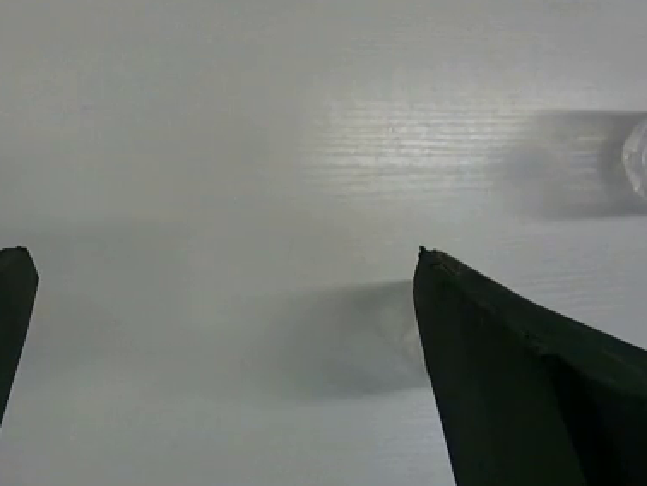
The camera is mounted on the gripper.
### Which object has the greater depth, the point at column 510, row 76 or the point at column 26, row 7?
the point at column 510, row 76

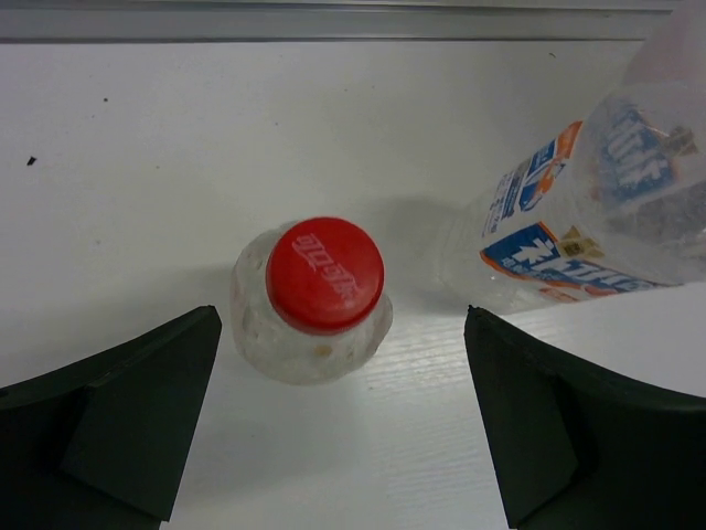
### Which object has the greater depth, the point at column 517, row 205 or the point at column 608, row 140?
the point at column 517, row 205

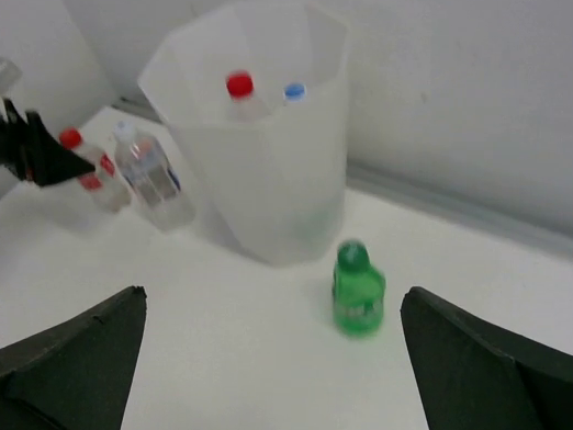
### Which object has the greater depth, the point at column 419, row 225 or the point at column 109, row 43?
the point at column 109, row 43

